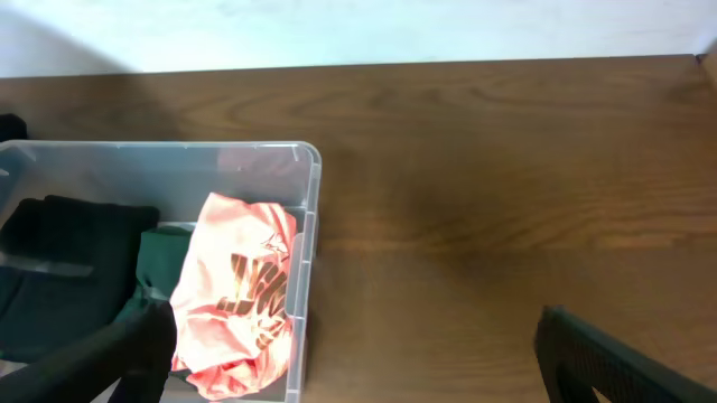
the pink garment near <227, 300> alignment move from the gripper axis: Left by 13.7 cm; down by 18.6 cm.
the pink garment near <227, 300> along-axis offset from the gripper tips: 23.4 cm.
